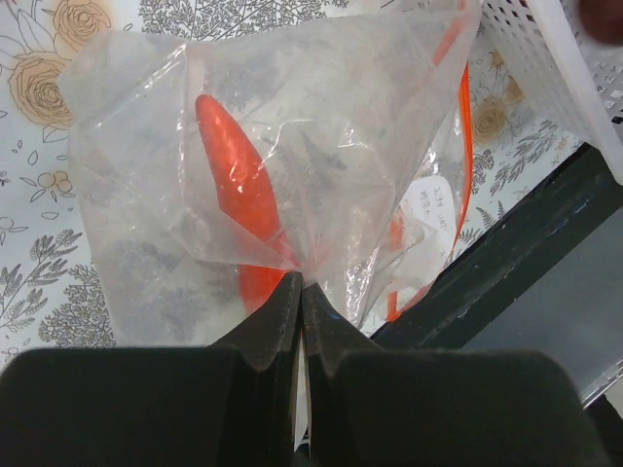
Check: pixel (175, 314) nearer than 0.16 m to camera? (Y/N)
N
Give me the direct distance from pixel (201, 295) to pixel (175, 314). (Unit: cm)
2.5 cm
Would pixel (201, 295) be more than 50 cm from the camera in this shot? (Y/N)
N
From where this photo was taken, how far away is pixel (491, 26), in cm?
27.5 cm
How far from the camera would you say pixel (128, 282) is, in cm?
27.4 cm
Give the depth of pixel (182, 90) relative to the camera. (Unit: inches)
9.2 in
